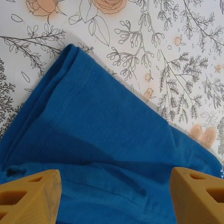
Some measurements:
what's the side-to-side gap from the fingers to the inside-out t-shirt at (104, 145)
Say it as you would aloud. one centimetre to the left
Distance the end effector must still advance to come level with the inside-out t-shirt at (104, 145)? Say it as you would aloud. eight centimetres
